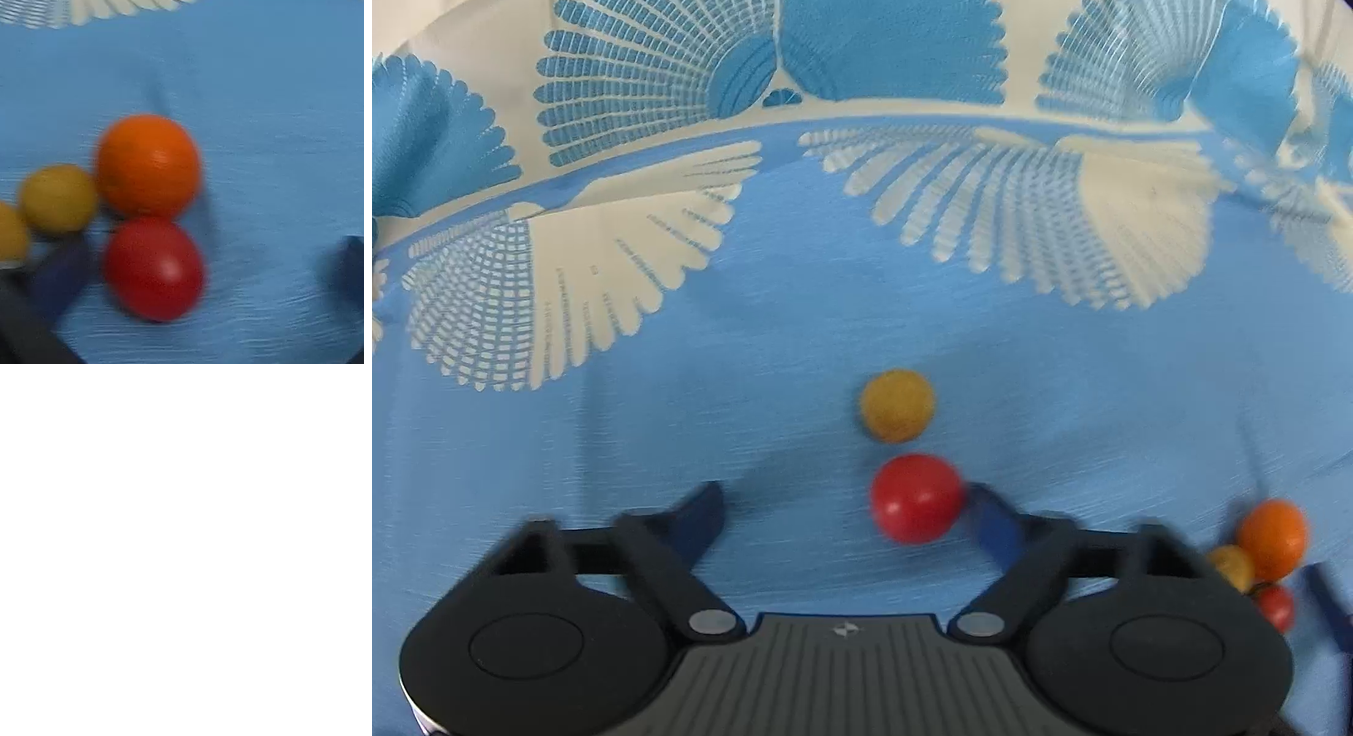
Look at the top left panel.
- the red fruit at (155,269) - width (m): 0.028
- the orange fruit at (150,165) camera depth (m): 0.148
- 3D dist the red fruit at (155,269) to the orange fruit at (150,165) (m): 0.034
